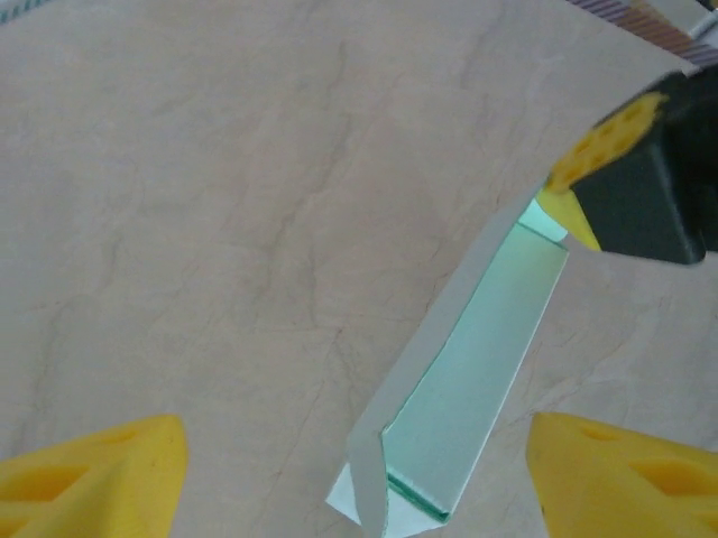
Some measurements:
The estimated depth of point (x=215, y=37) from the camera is 16.6 in.
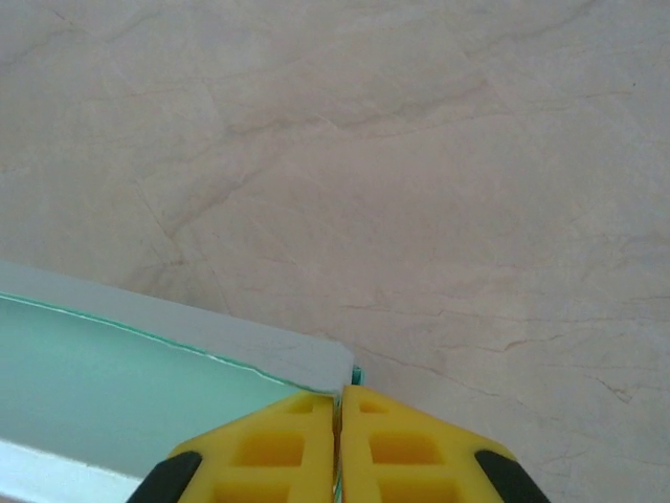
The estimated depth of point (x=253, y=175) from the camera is 9.1 in.
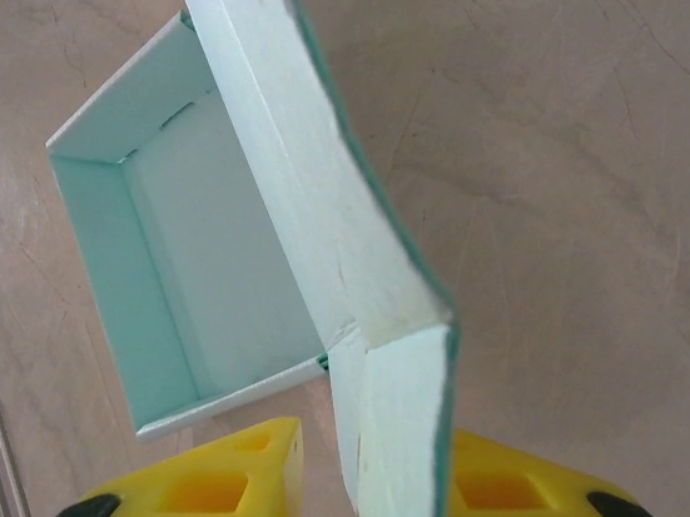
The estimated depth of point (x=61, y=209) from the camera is 11.4 in.
